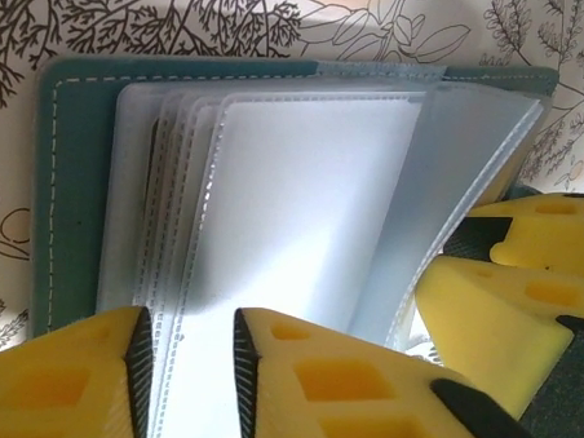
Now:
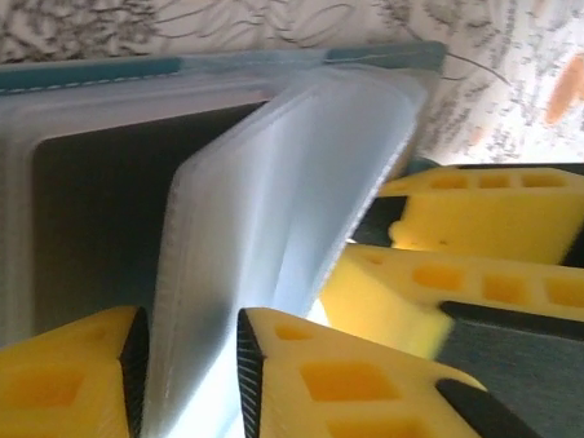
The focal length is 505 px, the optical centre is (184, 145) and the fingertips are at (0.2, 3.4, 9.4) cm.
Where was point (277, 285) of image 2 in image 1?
[370, 289]
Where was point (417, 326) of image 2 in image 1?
[533, 337]
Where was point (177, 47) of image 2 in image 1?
[313, 52]
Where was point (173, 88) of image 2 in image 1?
[310, 89]
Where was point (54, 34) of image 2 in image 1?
[219, 31]
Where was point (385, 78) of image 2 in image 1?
[499, 96]
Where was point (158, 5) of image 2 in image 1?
[303, 13]
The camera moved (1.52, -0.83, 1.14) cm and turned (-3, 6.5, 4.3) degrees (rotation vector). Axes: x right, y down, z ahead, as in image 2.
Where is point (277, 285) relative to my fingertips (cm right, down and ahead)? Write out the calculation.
Same point in image 1: (370, 289)
Lens distortion: small
Corrected for the turn = (370, 289) rotated by (3, -6.5, -4.3) degrees = (314, 245)
Shift in y = 245 − 285 = -40 px
Pixels from centre = 245 − 145 = 100 px
Depth = (focal length × move down − pixels from centre × move ahead) ÷ shift = (505 × (-0.83) − 100 × 1.14) ÷ (-40) = (-419.15 − 114) ÷ (-40) = -533.15 ÷ (-40) = 13.3 cm
Right of the camera = (x − centre x) × depth ÷ focal length = (277 − 184) × 13.3 ÷ 505 = 2.4 cm
Down from the camera = (y − centre y) × depth ÷ focal length = (285 − 145) × 13.3 ÷ 505 = 3.7 cm
Offset = (right, down, depth) − fingertips = (2.4, 3.7, 13.3) − (0.2, 3.4, 9.4) = (2.2, 0.3, 3.9) cm
Between the fingers? no
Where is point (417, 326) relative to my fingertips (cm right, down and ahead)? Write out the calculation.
Same point in image 1: (533, 337)
Lens distortion: small
Corrected for the turn = (533, 337) rotated by (3, -6.5, -4.3) degrees = (460, 273)
Shift in y = 273 − 326 = -53 px
Pixels from centre = 273 − 145 = 128 px
Depth = (focal length × move down − pixels from centre × move ahead) ÷ shift = (505 × (-0.83) − 128 × 1.14) ÷ (-53) = (-419.15 − 145.92) ÷ (-53) = -565.07 ÷ (-53) = 10.7 cm
Right of the camera = (x − centre x) × depth ÷ focal length = (417 − 184) × 10.7 ÷ 505 = 4.9 cm
Down from the camera = (y − centre y) × depth ÷ focal length = (326 − 145) × 10.7 ÷ 505 = 3.8 cm
Offset = (right, down, depth) − fingertips = (4.9, 3.8, 10.7) − (0.2, 3.4, 9.4) = (4.7, 0.4, 1.3) cm
Between the fingers? maybe
